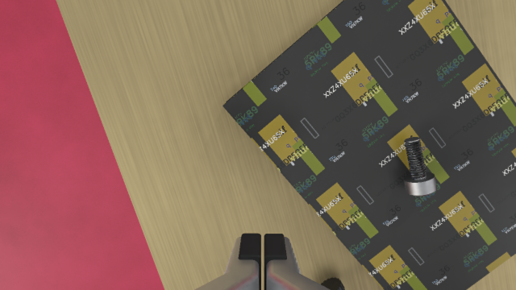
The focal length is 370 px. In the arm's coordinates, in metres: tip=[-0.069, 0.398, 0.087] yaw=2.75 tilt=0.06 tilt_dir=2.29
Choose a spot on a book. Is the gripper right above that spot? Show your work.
Book: pixel (363, 124)
Going straight down, the gripper lands at: (253, 166)
Error right in the image ≈ 0.072 m
Error up in the image ≈ 0.033 m
Image right, in the arm's axes = (cos(yaw), sin(yaw)) = (cos(2.75), sin(2.75)) = (-0.924, 0.382)
Image up, in the arm's axes = (-sin(yaw), cos(yaw)) = (-0.382, -0.924)
Move = error right · image right + error up · image up = 0.072 · (-0.924, 0.382) + 0.033 · (-0.382, -0.924) = (-0.079, -0.003) m
Goal = tip + move = (-0.069, 0.398) + (-0.079, -0.003) = (-0.148, 0.395) m
Distance to move = √((-0.079)² + (-0.003)²) = 0.079 m
Lined up (within 0.02 m)? 0.079 ≥ 0.02, so no
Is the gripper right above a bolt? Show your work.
Bolt: pixel (418, 173)
Going straight down, the gripper lands at: (253, 166)
Error right in the image ≈ 0.105 m
Error up in the image ≈ 0.003 m
Image right, in the arm's axes = (cos(yaw), sin(yaw)) = (cos(2.75), sin(2.75)) = (-0.924, 0.382)
Image up, in the arm's axes = (-sin(yaw), cos(yaw)) = (-0.382, -0.924)
Move = error right · image right + error up · image up = 0.105 · (-0.924, 0.382) + 0.003 · (-0.382, -0.924) = (-0.098, 0.037) m
Goal = tip + move = (-0.069, 0.398) + (-0.098, 0.037) = (-0.167, 0.435) m
Distance to move = √((-0.098)² + 0.037²) = 0.105 m
Lined up (within 0.02 m)? 0.105 ≥ 0.02, so no
